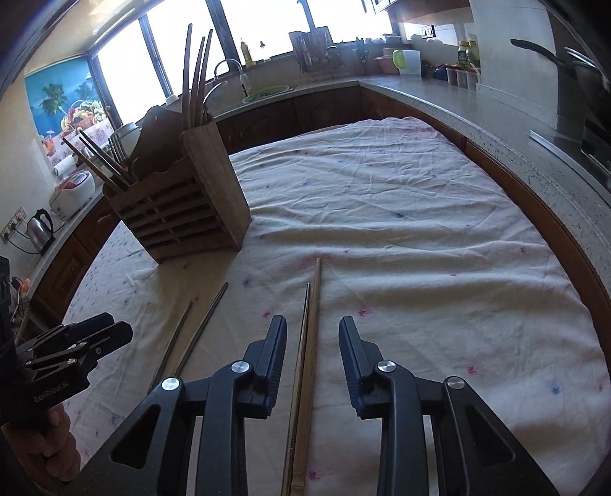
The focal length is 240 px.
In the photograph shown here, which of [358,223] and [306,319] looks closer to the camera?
[306,319]

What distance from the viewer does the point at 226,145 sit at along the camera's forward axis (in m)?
1.168

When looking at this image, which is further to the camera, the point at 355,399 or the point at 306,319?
the point at 306,319

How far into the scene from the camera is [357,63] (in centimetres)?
109.0

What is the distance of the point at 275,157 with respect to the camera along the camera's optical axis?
410mm

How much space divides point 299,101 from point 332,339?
1.225 m

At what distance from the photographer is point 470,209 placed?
207mm

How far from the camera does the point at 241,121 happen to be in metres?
1.075

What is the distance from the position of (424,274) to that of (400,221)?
0.070 m

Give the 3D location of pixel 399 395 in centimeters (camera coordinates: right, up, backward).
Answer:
(2.8, -4.3, -6.3)

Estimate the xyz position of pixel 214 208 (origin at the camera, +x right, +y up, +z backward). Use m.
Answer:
(-0.093, 0.052, -0.211)

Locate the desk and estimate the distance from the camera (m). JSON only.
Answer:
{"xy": [420, 213], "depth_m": 0.221}

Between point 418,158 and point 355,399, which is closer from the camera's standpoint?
point 355,399

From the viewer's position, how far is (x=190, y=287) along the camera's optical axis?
0.228m

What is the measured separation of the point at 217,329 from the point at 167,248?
5.60 inches

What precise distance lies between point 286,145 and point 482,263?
0.413 m

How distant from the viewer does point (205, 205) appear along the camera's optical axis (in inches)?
8.23

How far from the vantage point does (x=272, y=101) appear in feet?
3.294
